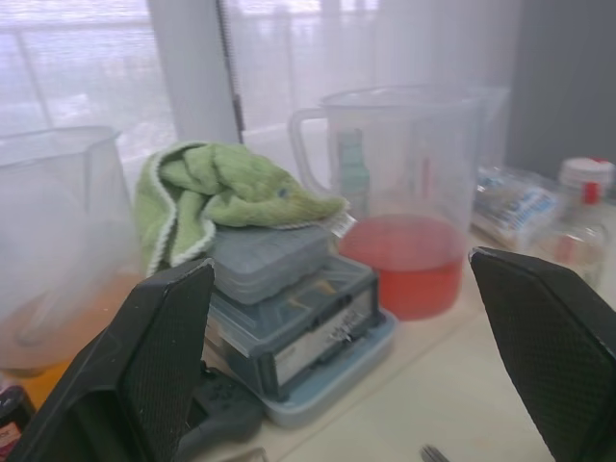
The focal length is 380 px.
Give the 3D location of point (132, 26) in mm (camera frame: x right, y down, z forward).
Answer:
(-261, -306, 570)

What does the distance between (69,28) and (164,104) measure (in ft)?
0.516

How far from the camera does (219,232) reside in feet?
1.298

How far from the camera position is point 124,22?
1.847 ft

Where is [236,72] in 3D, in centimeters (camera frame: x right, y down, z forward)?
(-12.2, -27.7, 67.1)

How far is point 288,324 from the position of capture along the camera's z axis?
338mm

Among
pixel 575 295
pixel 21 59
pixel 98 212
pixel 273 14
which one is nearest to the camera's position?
pixel 575 295

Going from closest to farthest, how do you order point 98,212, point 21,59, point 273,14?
point 98,212
point 21,59
point 273,14

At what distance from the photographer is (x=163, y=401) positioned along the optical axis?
2.71 inches

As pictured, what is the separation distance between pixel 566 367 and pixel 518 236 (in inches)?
22.94

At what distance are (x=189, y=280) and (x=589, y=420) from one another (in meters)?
0.078

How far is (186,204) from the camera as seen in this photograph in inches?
15.67

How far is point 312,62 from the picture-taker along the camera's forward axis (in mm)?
737

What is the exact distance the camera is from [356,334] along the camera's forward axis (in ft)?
1.276

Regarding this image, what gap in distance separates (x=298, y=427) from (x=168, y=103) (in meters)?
0.534

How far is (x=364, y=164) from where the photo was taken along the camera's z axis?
1.302 ft

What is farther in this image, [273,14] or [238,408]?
[273,14]

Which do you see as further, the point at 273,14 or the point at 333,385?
the point at 273,14

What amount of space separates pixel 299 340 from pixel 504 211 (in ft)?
1.451

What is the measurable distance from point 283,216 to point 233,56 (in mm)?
406

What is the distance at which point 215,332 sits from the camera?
36.1 cm

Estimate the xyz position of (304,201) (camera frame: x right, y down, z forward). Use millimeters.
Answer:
(-1, -29, 400)

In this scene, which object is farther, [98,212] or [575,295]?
[98,212]
